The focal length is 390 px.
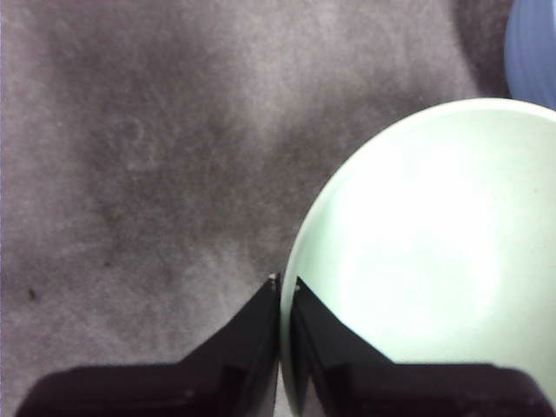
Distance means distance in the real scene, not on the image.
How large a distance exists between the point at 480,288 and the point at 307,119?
0.349ft

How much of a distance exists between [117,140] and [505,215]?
0.524ft

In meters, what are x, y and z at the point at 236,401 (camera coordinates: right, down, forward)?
(-0.008, 0.033, 0.067)

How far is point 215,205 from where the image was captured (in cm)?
17.8

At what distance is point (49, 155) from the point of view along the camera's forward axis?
16.4 cm

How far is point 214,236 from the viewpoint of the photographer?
17.7cm

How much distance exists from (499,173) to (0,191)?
0.191 meters

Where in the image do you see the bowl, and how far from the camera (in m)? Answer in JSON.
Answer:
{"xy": [417, 261], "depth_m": 0.154}

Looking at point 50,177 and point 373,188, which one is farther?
point 50,177

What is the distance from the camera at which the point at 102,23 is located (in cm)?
17.5

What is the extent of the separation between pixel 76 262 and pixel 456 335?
0.154m

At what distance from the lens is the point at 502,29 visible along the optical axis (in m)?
0.225

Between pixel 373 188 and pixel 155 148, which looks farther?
pixel 155 148

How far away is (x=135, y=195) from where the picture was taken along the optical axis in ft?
0.560

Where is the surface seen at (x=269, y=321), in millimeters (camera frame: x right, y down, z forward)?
(-4, 28, 99)

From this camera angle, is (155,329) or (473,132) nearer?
(473,132)

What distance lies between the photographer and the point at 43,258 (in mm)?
160

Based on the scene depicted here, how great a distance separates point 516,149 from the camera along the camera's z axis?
0.133m
